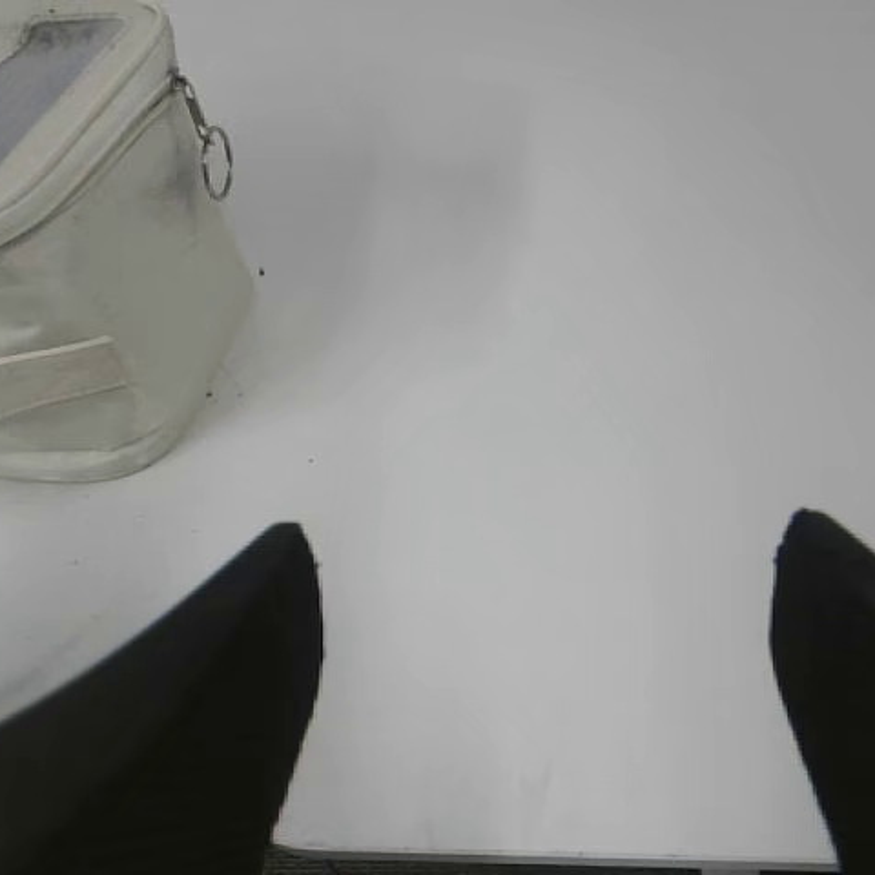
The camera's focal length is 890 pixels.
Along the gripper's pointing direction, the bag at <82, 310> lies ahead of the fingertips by 20 centimeters.
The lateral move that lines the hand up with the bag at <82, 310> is 15 centimeters left.
